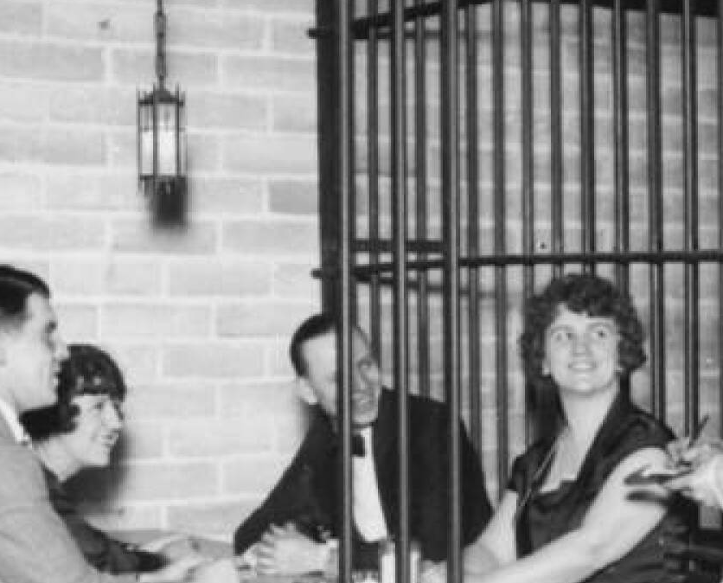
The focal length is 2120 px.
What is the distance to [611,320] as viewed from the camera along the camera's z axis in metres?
4.52

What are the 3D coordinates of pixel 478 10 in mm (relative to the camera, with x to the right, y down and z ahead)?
(353, -845, 6422)

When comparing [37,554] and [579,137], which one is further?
[579,137]

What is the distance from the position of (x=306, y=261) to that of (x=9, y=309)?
1.95 m

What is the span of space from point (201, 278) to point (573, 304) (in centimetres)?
149

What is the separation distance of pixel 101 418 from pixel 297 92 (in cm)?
158

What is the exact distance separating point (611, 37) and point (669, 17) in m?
0.69

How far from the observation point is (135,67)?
564cm

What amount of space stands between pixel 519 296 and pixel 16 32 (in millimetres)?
1712

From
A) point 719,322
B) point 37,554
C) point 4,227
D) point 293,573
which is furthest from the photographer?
point 719,322

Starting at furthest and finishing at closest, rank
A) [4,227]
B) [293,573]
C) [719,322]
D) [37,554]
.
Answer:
[719,322], [4,227], [293,573], [37,554]

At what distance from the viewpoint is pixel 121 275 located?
561cm

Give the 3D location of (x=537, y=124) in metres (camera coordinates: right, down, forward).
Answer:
(0.52, -0.49, 6.27)

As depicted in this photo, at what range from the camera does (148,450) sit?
5624mm

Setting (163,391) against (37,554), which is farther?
(163,391)

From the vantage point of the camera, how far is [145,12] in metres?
5.66

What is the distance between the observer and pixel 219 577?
4041 millimetres

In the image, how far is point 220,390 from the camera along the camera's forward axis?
18.8ft

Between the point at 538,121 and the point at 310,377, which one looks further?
the point at 538,121

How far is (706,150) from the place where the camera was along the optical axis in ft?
21.7

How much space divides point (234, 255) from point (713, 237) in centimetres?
167

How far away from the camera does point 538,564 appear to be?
14.1 ft

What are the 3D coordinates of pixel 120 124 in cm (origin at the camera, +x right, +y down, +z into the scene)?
(-64, -44, 562)
